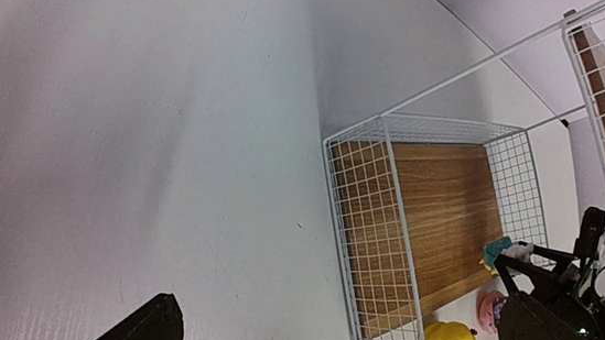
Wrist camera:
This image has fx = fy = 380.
What tool-frame translation puts the tip on the yellow toy located at (454, 338)?
(A) 11.6 cm left, 25.1 cm down, 14.8 cm forward
(B) 11.6 cm left, 25.1 cm up, 14.8 cm forward
(C) 11.6 cm right, 25.1 cm up, 14.8 cm forward
(D) 11.6 cm right, 25.1 cm down, 14.8 cm forward
D
